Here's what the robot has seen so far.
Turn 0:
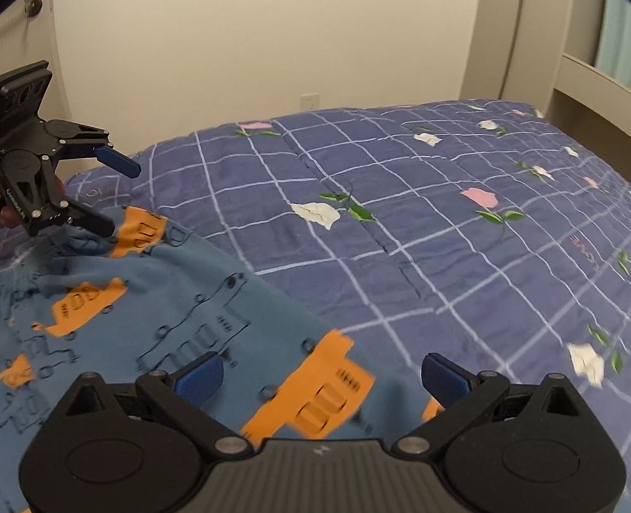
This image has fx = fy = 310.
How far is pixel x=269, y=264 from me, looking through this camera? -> About 0.240 m from the camera.
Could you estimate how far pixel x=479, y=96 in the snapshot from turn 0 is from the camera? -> The camera is 1.375 m from pixel x=479, y=96 in the snapshot from turn 0.
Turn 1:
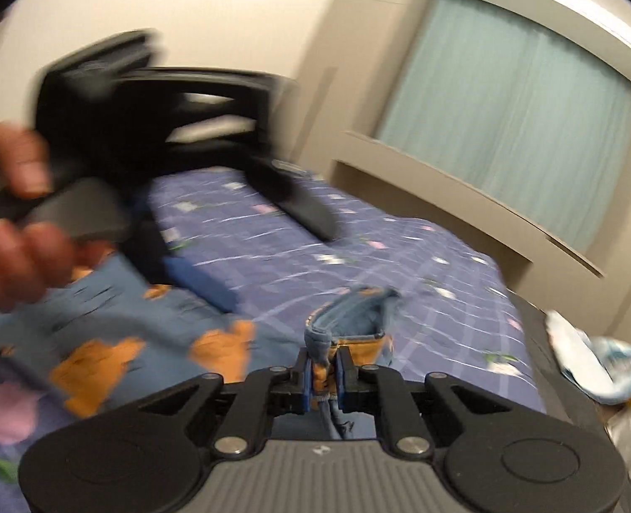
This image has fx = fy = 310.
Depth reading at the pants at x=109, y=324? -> I'd say 0.198 m.
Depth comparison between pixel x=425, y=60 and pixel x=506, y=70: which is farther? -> The more distant is pixel x=425, y=60.
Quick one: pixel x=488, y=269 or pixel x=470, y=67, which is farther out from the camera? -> Pixel x=470, y=67 is further.
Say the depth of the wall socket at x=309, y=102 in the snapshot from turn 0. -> 1.220 m.
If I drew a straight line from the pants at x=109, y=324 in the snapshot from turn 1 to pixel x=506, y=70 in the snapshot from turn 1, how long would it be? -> Best guess: 2.554 m.
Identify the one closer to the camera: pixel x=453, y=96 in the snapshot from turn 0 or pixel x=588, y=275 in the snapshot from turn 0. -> It's pixel x=588, y=275 in the snapshot from turn 0.
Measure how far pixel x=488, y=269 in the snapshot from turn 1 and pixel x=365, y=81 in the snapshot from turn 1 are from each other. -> My estimate is 1.408 m.
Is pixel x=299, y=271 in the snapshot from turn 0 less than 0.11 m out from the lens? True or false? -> false
